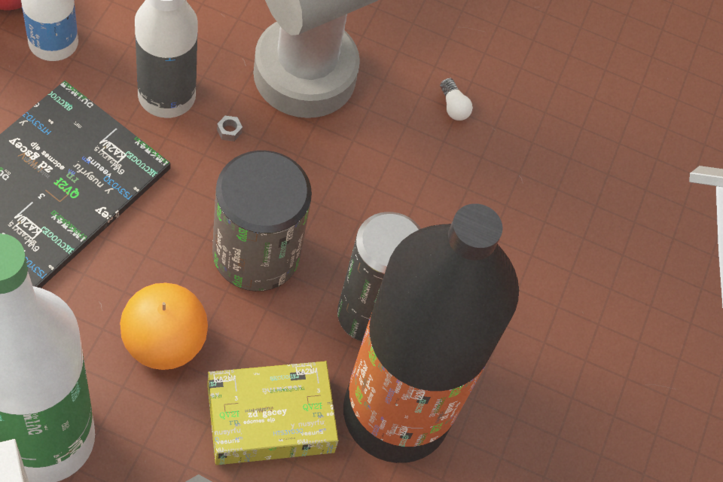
<question>Which is closest to the camera between the box seen at <271, 413> and the bulb seen at <456, 101>?</question>
<answer>the box</answer>
<question>Which is closest to the camera between the surface at <440, 221> and the can seen at <260, 219>?</question>
<answer>the can seen at <260, 219></answer>
<question>Which is closest to the camera between the surface at <690, 281> and the surface at <247, 227>?</question>
<answer>the surface at <247, 227></answer>
<question>The surface at <440, 221> to the bulb seen at <456, 101>, how far? Roughly is fine. Spell it out.</question>
<answer>five inches</answer>
